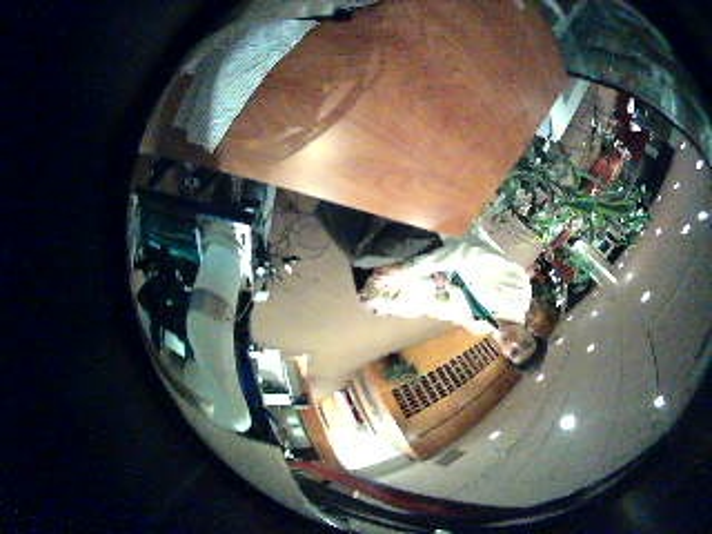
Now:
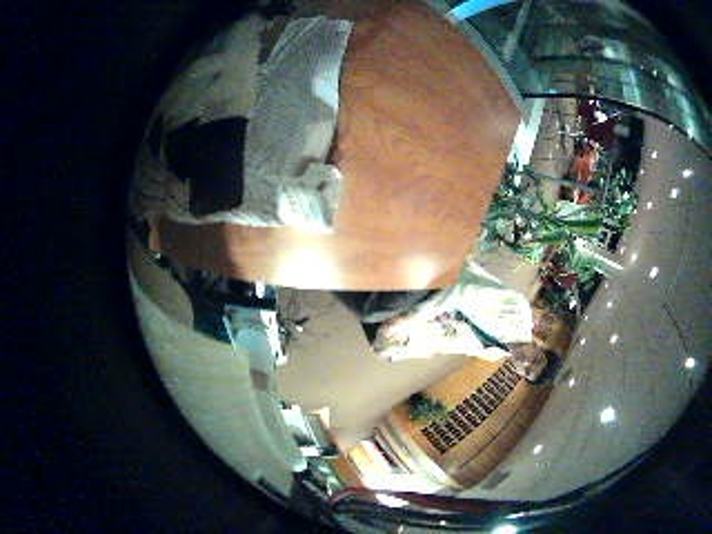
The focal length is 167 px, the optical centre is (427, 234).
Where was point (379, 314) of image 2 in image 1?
[372, 259]
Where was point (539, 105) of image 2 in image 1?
[581, 87]
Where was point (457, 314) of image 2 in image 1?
[454, 277]
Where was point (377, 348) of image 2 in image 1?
[363, 297]
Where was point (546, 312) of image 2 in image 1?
[533, 302]
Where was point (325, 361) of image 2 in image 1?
[311, 306]
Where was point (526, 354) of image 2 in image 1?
[515, 335]
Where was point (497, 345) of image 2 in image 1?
[486, 319]
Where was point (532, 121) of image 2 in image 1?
[571, 100]
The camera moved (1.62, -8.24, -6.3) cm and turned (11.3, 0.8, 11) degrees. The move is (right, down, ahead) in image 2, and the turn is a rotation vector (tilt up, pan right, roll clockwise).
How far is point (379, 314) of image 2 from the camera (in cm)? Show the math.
In image 1: (372, 259)
Lens distortion: small
Without the rotation = (372, 259) rotated by (-11.3, -0.8, -11) degrees = (376, 305)
Shift in y = 305 - 314 = -9 px, too small to triangulate
Estimated depth ~ 60.4 cm
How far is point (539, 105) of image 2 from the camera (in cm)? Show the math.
In image 1: (581, 87)
Lens distortion: too large to triangulate
Estimated depth ~ 89.2 cm
